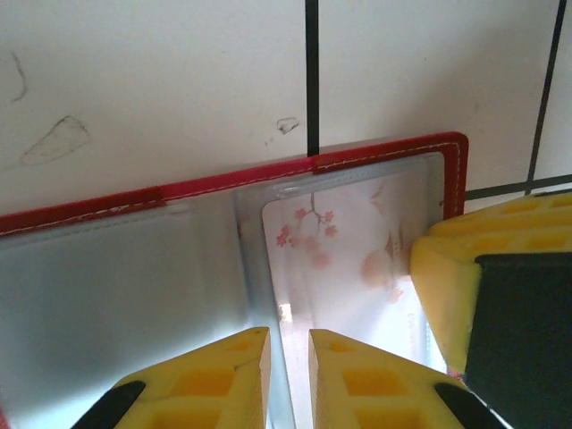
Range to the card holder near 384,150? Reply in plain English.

About 11.1 cm.

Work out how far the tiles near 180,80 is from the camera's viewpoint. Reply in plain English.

Somewhere near 8.6 cm.

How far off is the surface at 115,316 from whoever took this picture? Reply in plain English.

Depth: 8.9 cm.

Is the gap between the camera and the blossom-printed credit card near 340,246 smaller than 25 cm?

yes

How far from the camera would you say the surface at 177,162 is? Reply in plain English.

Depth: 9.1 cm.

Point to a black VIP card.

I'd need a view that shows the black VIP card, and this one doesn't.

